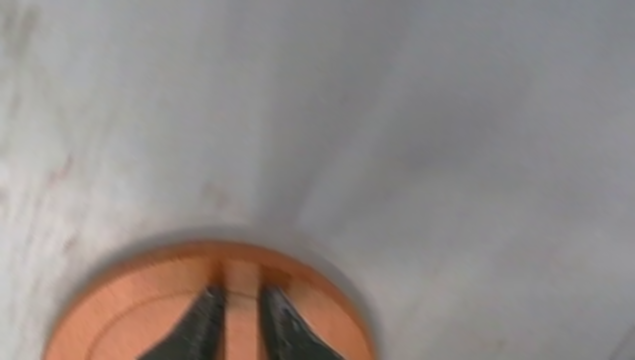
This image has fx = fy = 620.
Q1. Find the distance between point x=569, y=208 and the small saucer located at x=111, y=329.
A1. Somewhere around 118 mm.

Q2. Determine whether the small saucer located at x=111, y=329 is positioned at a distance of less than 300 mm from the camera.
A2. yes

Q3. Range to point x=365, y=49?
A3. Estimated at 134 mm.

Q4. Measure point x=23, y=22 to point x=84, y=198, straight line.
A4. The distance is about 40 mm.

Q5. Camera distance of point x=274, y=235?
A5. 150 mm.

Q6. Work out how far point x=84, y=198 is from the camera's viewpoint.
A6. Roughly 139 mm.

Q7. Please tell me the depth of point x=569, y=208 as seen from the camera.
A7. About 157 mm.

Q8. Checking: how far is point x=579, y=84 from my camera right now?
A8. Maybe 144 mm.

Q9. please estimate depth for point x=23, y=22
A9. I'd say 122 mm.

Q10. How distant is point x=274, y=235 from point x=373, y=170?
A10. ~28 mm

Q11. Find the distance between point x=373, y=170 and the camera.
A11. It's roughly 146 mm from the lens.

